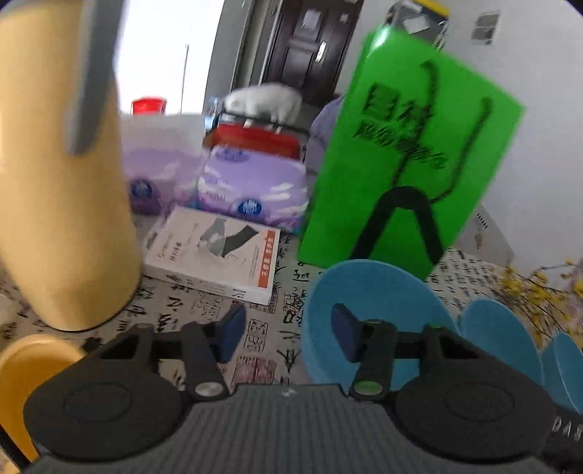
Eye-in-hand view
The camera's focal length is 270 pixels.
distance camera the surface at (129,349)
3.0 inches
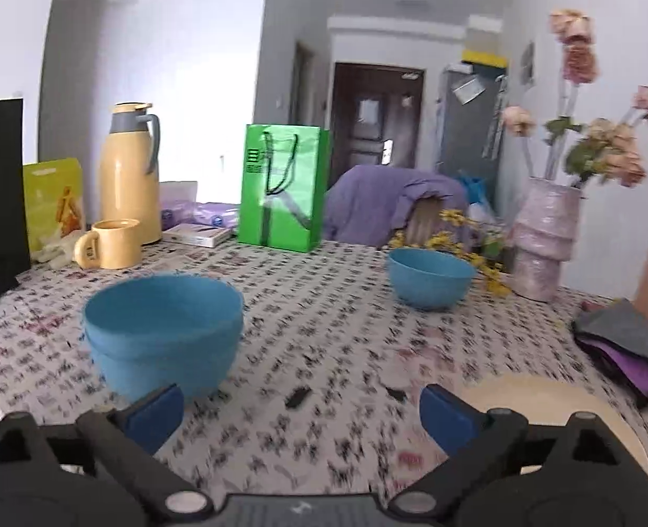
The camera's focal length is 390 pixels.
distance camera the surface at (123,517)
1.7 inches
